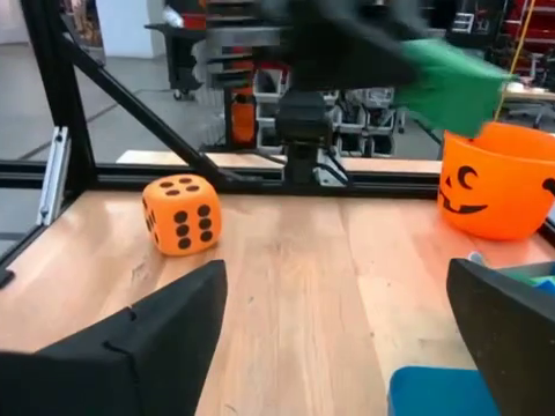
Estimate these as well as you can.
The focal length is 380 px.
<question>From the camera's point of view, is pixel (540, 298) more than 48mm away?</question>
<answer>yep</answer>
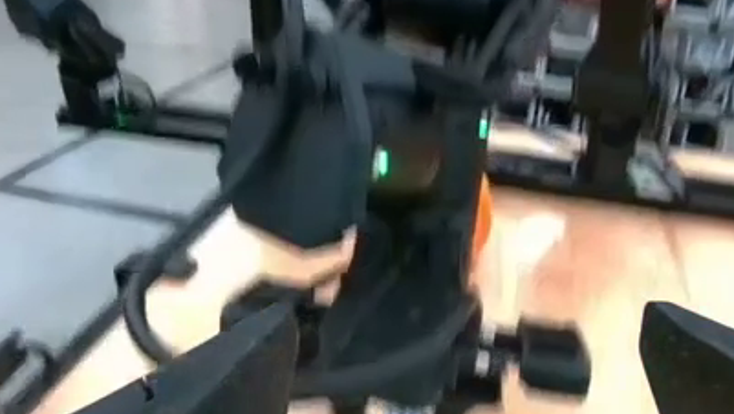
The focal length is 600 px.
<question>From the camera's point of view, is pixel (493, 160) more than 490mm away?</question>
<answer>yep</answer>
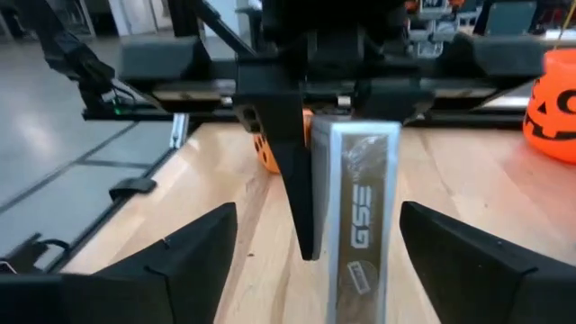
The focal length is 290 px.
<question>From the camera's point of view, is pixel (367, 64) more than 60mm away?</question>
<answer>yep</answer>
